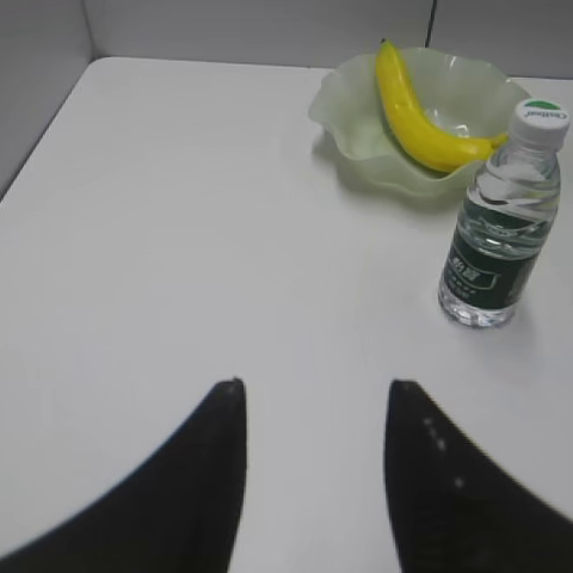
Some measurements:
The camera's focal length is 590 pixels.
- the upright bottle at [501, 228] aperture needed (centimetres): 5.7
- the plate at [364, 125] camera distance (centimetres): 60.9
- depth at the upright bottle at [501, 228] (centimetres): 37.1
